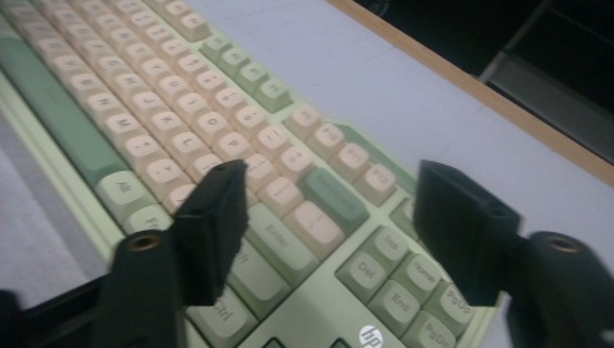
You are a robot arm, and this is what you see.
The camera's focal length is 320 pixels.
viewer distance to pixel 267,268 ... 132 mm
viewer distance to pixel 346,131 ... 198 mm
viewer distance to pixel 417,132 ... 274 mm
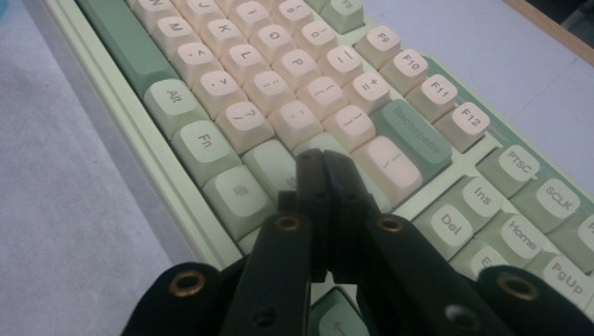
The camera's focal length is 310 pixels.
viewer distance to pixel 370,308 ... 69 mm
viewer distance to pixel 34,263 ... 104 mm
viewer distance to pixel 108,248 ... 111 mm
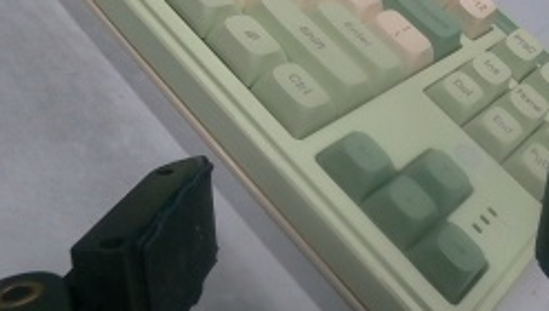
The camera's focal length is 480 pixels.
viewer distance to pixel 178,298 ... 82 mm
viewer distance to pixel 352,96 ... 156 mm
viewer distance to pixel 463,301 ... 126 mm
